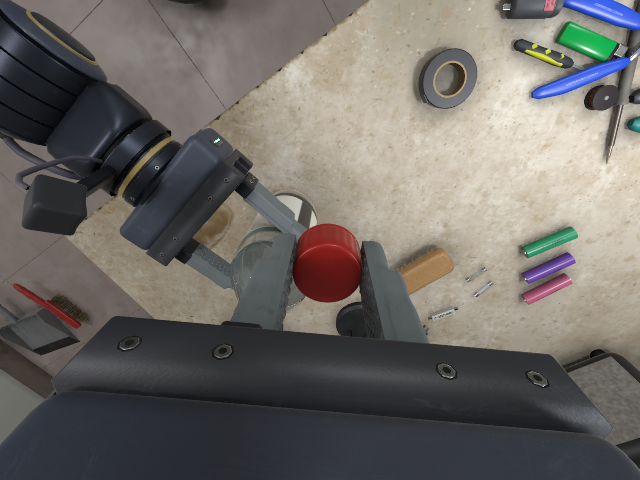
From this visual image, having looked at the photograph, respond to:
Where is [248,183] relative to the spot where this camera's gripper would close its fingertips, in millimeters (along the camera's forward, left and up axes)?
(81, 61, 53)

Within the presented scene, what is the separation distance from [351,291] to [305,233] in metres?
0.037

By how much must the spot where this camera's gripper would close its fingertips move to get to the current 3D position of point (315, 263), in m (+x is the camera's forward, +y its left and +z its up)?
(-0.023, 0.006, -0.004)

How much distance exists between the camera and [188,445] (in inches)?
1.94

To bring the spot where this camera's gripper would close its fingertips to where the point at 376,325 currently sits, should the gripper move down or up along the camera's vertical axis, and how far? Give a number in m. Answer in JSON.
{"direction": "down", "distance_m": 0.023}

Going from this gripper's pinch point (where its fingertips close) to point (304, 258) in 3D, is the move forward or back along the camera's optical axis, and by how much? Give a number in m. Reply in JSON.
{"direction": "back", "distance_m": 0.024}

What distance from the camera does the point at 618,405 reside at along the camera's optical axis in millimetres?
429

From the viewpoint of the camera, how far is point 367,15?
0.321 metres

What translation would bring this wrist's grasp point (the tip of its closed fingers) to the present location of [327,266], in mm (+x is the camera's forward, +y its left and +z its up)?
(-23, 1, -5)

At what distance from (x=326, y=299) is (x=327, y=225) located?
37 millimetres

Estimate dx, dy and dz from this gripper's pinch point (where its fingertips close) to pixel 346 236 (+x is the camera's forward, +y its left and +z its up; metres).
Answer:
(-0.015, -0.009, 0.009)

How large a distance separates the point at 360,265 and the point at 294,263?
31 mm

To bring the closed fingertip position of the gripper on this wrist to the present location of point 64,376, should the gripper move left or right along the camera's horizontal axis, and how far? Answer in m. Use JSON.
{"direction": "left", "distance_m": 0.054}

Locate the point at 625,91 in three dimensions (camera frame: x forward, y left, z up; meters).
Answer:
(0.335, -0.336, 0.163)

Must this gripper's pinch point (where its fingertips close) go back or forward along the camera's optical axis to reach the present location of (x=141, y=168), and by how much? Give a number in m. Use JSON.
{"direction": "forward", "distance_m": 0.058}

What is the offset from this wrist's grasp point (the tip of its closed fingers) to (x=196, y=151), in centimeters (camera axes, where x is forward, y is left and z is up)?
(5.7, 9.3, 7.1)

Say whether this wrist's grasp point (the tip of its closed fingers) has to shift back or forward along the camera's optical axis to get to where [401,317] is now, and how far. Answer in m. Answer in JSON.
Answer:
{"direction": "back", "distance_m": 0.060}

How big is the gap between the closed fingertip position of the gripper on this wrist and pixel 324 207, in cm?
25.6

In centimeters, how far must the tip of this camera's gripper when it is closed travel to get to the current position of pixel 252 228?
15.2

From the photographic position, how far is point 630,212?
406 millimetres
